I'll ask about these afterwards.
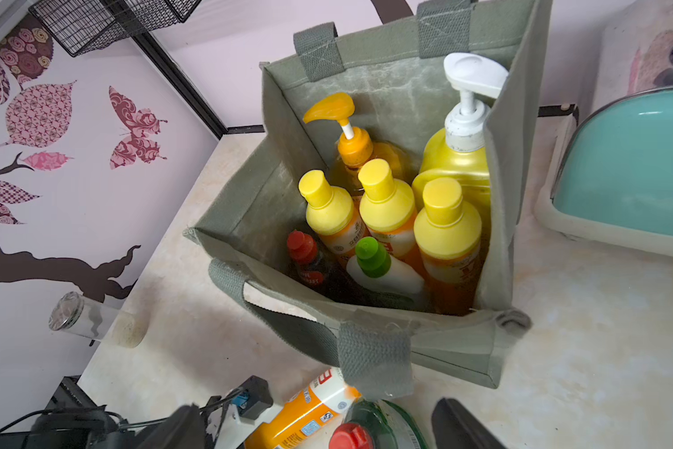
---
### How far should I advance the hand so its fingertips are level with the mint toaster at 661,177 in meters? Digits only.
0.215

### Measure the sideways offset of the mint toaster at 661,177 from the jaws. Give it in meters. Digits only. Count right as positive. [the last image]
+0.315

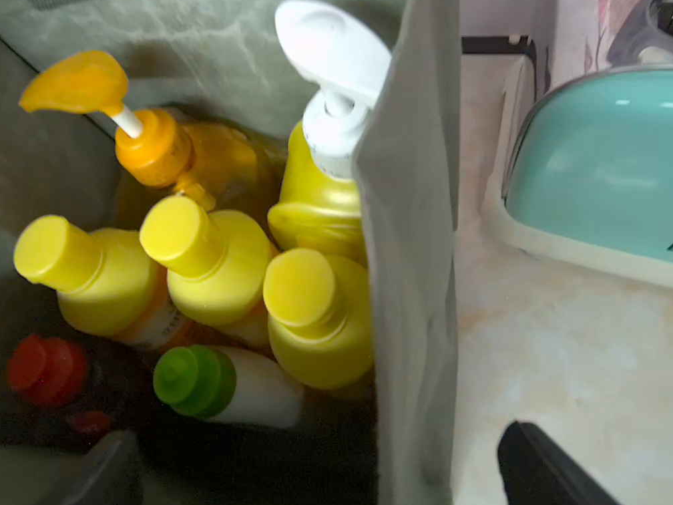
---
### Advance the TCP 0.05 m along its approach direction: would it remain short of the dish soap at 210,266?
yes

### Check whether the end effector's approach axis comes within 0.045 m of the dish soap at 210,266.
no

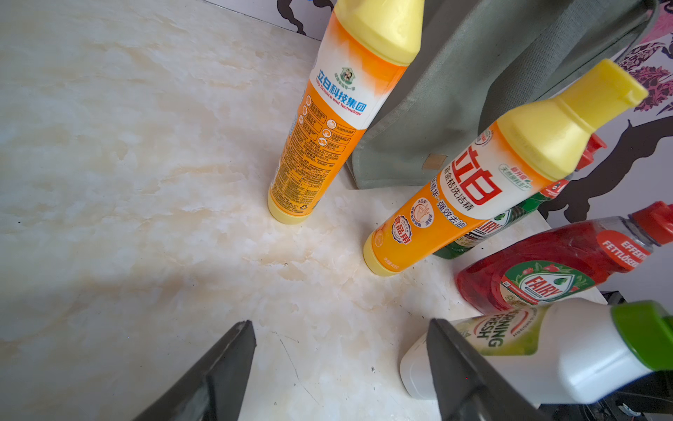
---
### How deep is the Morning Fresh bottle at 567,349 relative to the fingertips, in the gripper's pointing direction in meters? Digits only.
0.020

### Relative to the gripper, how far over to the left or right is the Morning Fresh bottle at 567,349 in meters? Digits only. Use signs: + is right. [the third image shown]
+0.128

